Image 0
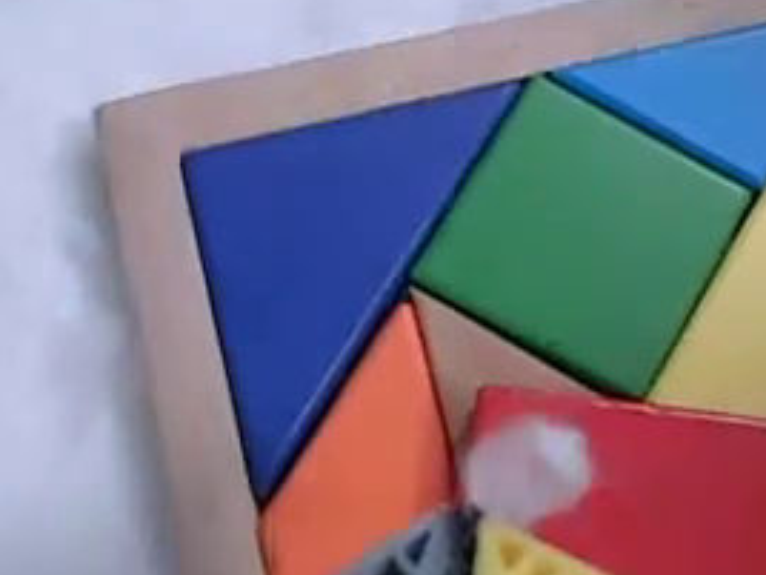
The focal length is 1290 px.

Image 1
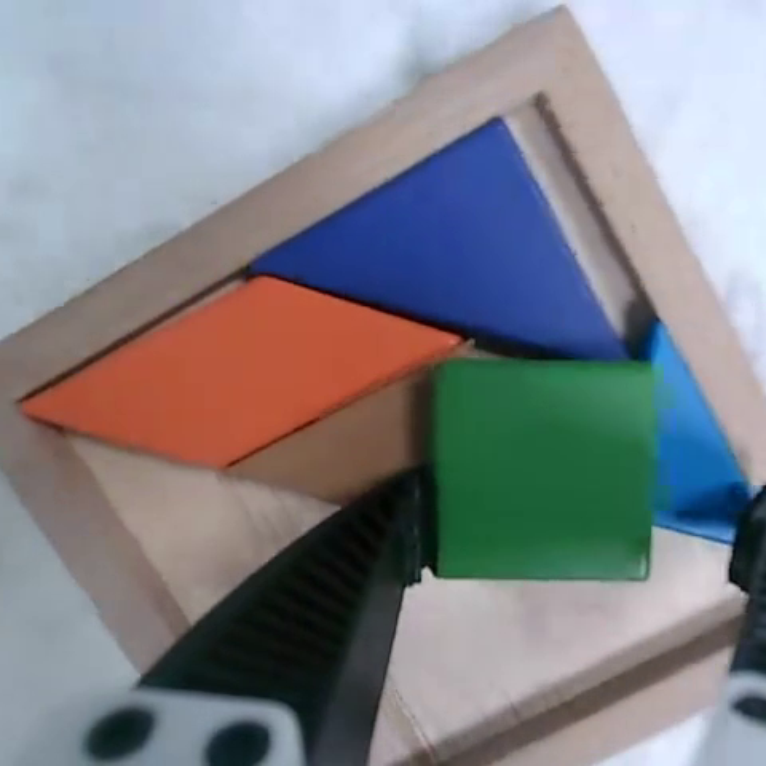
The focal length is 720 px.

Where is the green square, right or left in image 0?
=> Right.
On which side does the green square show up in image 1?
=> Right.
